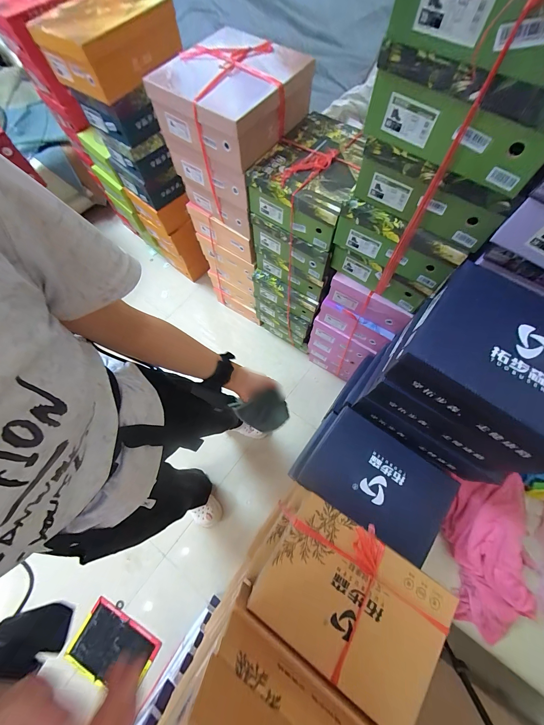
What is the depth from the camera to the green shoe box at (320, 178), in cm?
77.6
